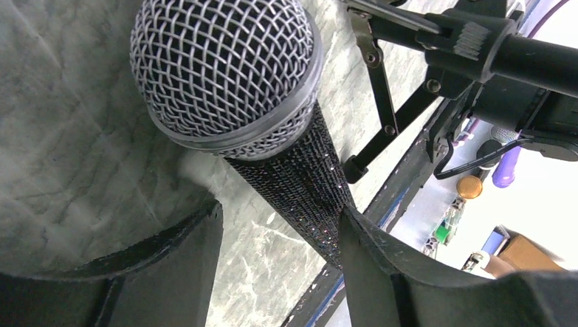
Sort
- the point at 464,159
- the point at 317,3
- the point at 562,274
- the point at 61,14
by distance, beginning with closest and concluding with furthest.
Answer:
the point at 562,274, the point at 61,14, the point at 317,3, the point at 464,159

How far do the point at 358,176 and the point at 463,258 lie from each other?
0.925 metres

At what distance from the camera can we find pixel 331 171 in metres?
0.134

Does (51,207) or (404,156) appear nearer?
(51,207)

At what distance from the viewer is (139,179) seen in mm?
116

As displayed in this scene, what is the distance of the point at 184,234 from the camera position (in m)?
0.099

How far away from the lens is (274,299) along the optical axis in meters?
0.256

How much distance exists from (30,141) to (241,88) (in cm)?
5.9

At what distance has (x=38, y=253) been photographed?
10.1 centimetres

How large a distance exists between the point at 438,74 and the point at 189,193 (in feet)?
0.379

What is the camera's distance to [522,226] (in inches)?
75.64

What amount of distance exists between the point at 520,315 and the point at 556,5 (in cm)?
61.0

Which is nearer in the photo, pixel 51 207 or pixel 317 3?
pixel 51 207

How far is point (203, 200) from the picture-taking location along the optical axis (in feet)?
0.474

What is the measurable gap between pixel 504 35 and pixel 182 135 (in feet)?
0.370

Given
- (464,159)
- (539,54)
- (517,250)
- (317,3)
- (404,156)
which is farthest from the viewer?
(517,250)

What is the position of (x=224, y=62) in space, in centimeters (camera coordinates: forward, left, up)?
(7.8, 1.6, 2.4)

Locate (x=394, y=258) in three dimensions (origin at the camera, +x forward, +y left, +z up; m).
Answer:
(0.081, -0.027, -0.024)

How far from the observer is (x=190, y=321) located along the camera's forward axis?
0.329 ft

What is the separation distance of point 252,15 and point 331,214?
0.325ft

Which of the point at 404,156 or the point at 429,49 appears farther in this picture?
the point at 404,156

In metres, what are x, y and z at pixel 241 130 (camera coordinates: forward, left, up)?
(0.087, 0.013, 0.009)

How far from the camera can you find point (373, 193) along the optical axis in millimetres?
312
